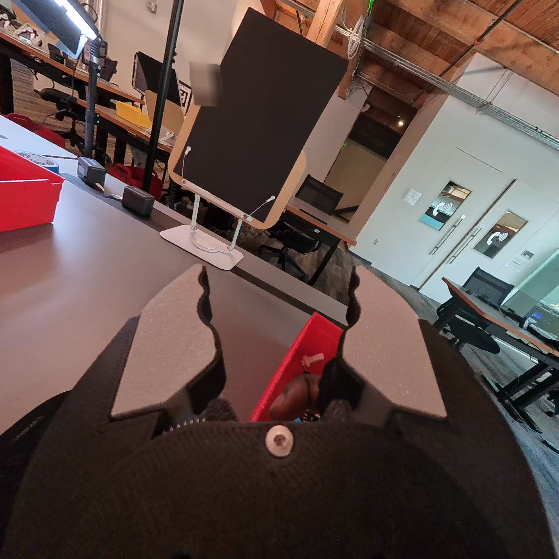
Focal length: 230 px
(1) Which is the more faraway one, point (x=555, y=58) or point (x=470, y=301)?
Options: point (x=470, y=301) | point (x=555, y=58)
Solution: point (x=555, y=58)
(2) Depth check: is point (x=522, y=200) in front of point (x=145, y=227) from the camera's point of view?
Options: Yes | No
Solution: No
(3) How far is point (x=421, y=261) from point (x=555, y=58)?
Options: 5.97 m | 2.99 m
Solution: 2.99 m
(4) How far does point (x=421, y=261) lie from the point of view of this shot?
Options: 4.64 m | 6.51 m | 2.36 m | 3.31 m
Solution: 4.64 m
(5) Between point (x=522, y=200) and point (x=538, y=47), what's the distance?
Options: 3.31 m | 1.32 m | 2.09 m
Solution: 2.09 m
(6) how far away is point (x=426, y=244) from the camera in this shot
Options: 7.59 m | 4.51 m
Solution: 4.51 m
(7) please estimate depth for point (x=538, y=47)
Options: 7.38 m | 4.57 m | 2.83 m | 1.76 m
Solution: 2.83 m
